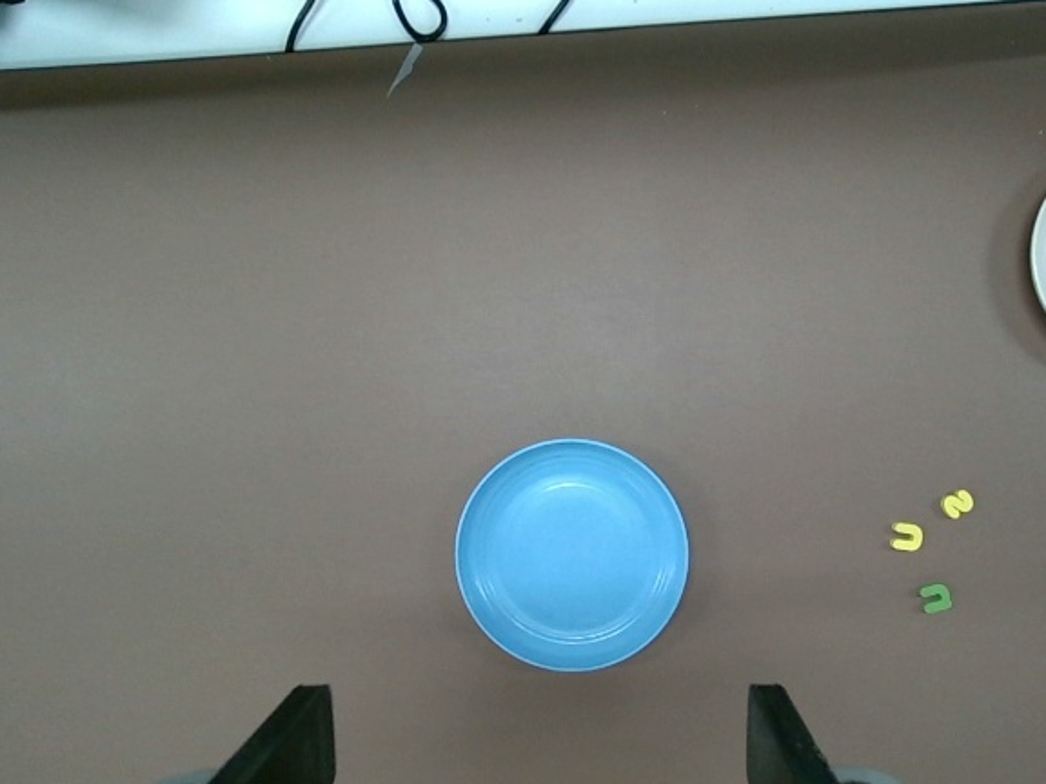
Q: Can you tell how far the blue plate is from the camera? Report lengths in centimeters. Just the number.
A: 61.1
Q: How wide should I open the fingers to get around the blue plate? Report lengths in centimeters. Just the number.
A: 19.5
